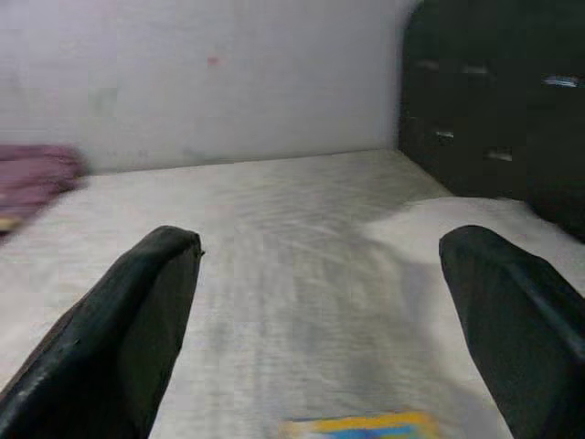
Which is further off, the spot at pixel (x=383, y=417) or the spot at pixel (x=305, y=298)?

the spot at pixel (x=305, y=298)

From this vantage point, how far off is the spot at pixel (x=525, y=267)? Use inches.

3.0 inches

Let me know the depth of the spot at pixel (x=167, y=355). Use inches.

3.2 inches

